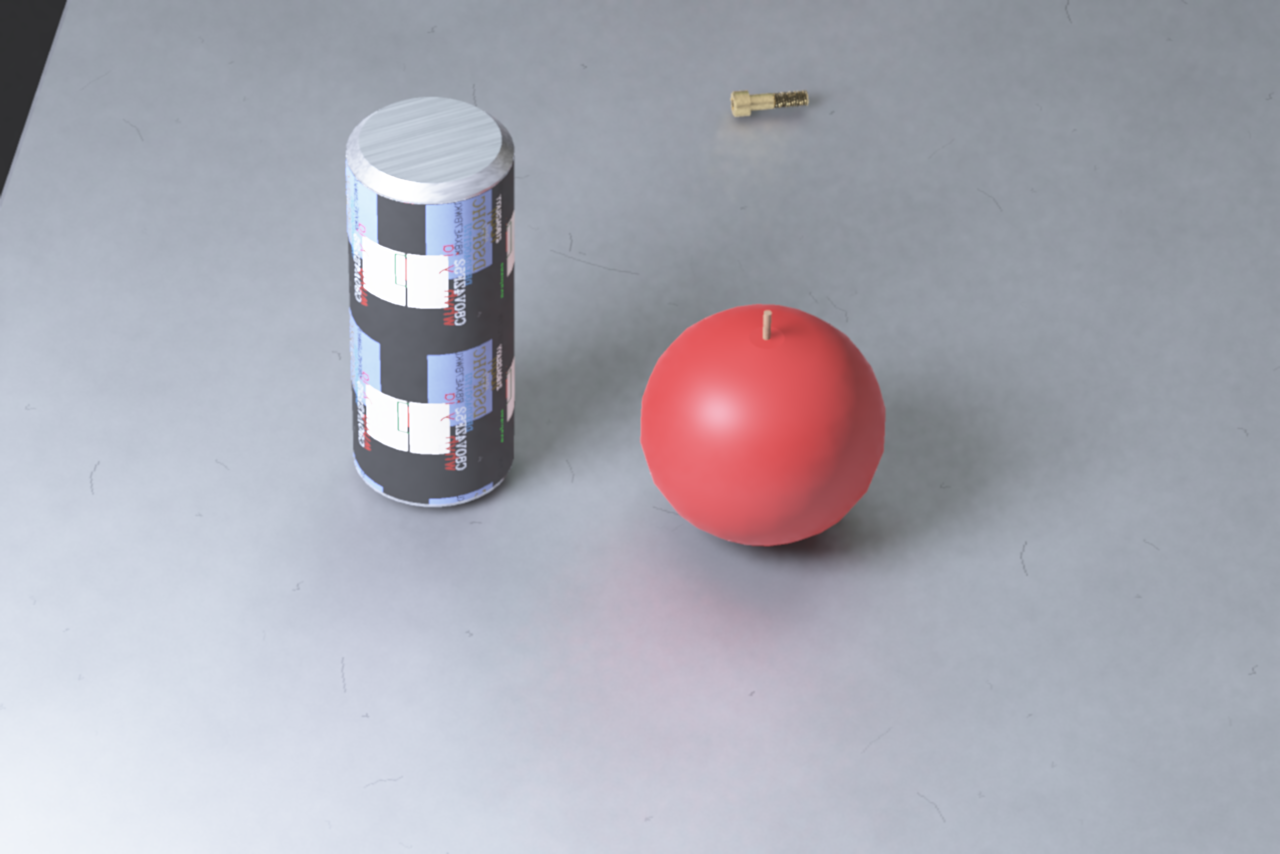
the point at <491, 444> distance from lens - 5.5 ft
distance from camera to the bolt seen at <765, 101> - 6.0 ft
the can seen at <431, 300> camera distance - 5.3 ft
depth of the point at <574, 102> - 6.0 ft
